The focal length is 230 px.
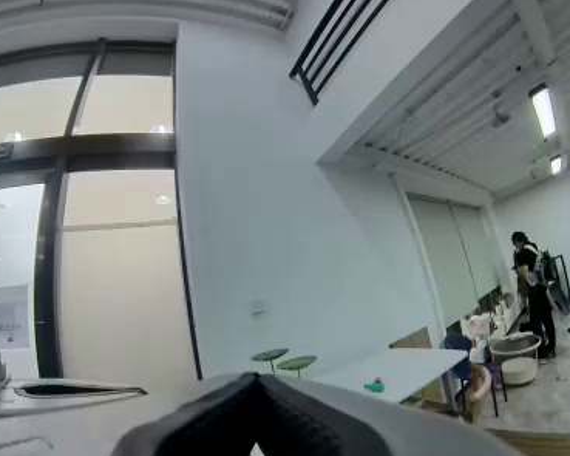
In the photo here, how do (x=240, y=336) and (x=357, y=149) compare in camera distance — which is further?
(x=357, y=149)

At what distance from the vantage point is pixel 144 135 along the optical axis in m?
1.663

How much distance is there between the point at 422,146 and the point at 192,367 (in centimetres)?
326.6

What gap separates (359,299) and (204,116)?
188.7cm

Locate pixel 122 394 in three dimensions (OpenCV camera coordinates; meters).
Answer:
(-0.110, 0.114, 0.112)

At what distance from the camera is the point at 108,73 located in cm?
187.2

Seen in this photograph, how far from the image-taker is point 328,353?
142.1cm

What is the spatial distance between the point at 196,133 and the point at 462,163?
12.250ft

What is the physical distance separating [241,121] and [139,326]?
1.786m

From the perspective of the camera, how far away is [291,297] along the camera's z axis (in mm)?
1465

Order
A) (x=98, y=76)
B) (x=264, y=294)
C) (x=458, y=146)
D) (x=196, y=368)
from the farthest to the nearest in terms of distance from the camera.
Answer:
(x=458, y=146) > (x=98, y=76) > (x=264, y=294) > (x=196, y=368)

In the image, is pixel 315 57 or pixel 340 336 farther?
pixel 315 57

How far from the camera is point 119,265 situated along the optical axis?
132.0cm

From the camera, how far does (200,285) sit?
47.54 inches

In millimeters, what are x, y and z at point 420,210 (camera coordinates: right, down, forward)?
(1951, -276, 3208)

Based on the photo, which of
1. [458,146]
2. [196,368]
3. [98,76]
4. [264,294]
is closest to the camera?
[196,368]

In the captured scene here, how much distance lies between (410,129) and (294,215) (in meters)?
1.679

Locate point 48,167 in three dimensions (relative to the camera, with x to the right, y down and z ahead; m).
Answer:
(-1.753, -0.530, 1.245)

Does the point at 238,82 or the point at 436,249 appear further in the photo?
the point at 436,249

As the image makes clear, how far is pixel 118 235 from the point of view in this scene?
1394mm

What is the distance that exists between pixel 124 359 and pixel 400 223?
274.0 cm

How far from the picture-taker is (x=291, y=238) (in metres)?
1.653

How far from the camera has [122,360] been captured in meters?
1.079
